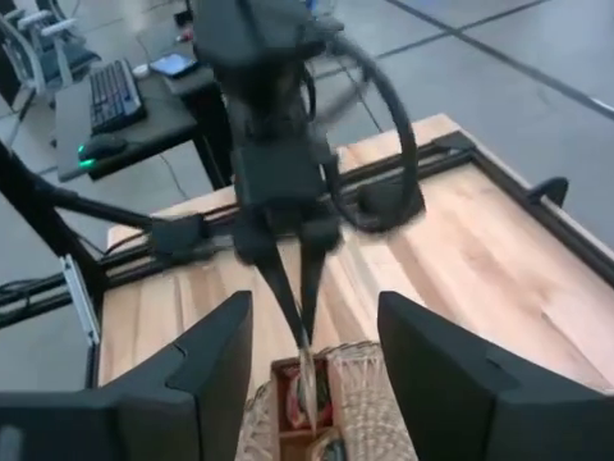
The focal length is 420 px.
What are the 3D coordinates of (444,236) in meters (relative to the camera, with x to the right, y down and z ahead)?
(0.218, 0.009, 0.682)

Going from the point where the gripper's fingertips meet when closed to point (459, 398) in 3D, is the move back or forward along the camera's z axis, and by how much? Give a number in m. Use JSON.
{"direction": "back", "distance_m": 0.041}

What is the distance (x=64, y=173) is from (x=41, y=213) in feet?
1.264

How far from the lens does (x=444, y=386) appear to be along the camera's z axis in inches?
2.89

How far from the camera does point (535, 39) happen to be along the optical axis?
279.0 cm

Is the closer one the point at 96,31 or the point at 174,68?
the point at 174,68

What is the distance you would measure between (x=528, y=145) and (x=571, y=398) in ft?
7.593

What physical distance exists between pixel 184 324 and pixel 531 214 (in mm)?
576

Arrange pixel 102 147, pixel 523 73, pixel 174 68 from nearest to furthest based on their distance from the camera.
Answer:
1. pixel 102 147
2. pixel 174 68
3. pixel 523 73

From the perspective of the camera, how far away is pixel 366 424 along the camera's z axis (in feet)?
1.628

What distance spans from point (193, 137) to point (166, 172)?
1469 mm

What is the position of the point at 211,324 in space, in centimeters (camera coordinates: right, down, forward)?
(-1.9, 1.9, 8.3)

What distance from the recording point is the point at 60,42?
2.733 metres

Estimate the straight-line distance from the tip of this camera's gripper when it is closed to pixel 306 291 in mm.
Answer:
173

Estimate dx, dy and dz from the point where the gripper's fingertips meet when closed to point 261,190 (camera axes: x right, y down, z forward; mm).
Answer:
(-33, -46, 163)

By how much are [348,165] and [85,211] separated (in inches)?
19.62

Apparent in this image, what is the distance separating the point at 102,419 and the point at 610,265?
68.9cm

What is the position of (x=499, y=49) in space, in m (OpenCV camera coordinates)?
(1.247, -1.180, 2.790)

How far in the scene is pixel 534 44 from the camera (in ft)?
8.996

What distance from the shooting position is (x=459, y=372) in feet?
0.223

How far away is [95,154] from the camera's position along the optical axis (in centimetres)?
92.9

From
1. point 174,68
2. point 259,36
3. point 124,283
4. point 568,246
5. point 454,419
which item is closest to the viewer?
point 454,419

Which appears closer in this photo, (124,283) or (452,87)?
(124,283)

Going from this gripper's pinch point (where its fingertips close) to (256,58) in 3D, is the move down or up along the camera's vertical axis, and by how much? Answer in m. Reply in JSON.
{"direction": "up", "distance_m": 0.114}

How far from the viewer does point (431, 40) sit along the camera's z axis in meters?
3.068

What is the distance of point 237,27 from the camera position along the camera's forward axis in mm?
227

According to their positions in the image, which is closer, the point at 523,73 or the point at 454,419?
the point at 454,419
